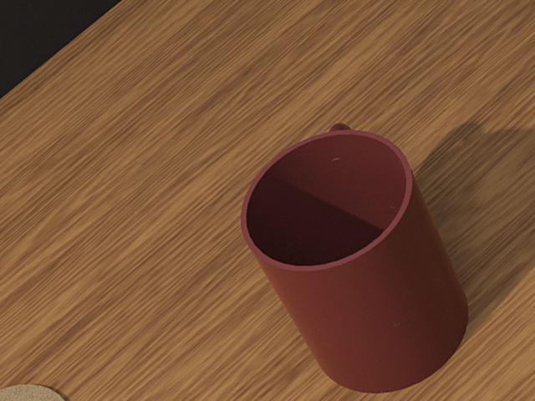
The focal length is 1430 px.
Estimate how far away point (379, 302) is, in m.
0.706
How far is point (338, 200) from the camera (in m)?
0.776
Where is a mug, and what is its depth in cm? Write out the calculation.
Position in the image: (369, 293)
Opposite edges: (293, 144), (429, 376)
Size in the image = √((429 - 293)² + (376 - 144)²) = 269 px
Real size ≈ 14.3 cm
Depth = focal length × real size / size in the image = 1430 × 14.3 / 269 = 76.0 cm
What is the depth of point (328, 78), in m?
0.936
